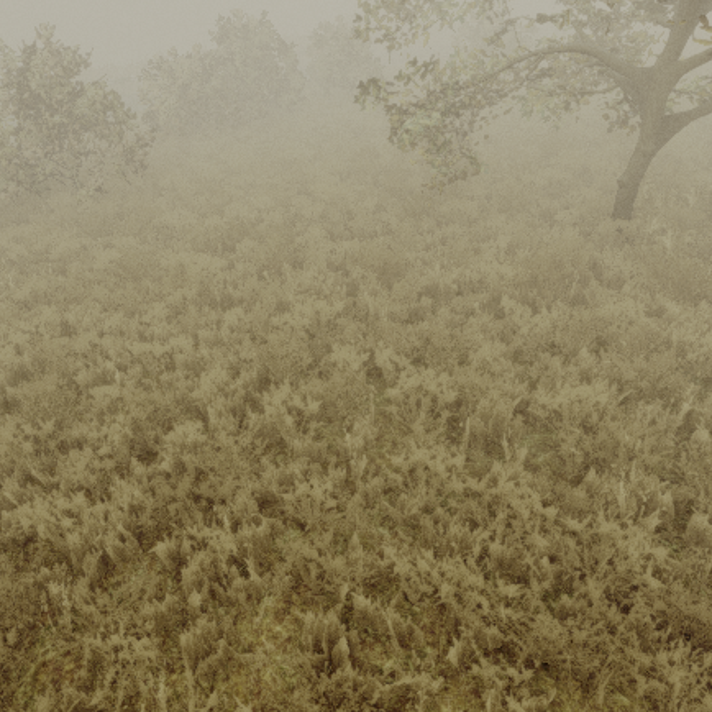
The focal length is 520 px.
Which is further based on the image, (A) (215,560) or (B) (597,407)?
(B) (597,407)

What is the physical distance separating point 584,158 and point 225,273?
8227 mm

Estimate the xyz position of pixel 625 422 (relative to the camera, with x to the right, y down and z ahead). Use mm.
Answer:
(2357, 557, 5068)

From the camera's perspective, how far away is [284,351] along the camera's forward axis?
18.8 ft

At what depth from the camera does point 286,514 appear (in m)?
4.63

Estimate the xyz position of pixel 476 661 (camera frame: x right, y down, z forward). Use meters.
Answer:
(0.75, 1.97, 3.74)

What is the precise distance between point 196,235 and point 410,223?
3760 mm

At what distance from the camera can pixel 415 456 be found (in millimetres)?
4448

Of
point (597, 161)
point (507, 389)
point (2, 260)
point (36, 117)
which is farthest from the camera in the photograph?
point (36, 117)

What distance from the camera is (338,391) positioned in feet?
17.9

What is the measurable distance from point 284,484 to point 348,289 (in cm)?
374

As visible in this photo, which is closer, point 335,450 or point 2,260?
point 335,450

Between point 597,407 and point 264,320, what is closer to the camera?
point 597,407

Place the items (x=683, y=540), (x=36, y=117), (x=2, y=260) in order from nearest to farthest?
1. (x=683, y=540)
2. (x=2, y=260)
3. (x=36, y=117)

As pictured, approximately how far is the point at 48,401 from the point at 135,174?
9.33 metres

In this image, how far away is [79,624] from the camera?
3.57 metres

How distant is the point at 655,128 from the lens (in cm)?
764

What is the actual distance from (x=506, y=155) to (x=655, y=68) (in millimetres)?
5281

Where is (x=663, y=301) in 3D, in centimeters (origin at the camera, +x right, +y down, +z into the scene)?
(359, -69, 668)

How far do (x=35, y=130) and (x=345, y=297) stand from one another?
8.99 metres

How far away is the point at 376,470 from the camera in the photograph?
5.07 m

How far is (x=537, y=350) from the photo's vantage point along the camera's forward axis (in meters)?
6.50

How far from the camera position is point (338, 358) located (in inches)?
230
